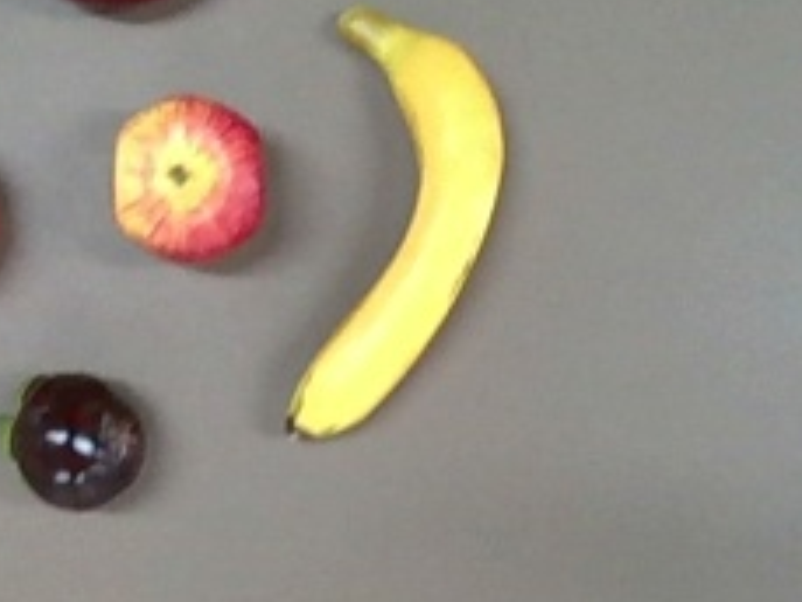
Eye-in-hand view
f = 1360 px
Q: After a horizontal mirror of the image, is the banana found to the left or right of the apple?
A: left
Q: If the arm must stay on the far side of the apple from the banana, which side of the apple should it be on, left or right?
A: left
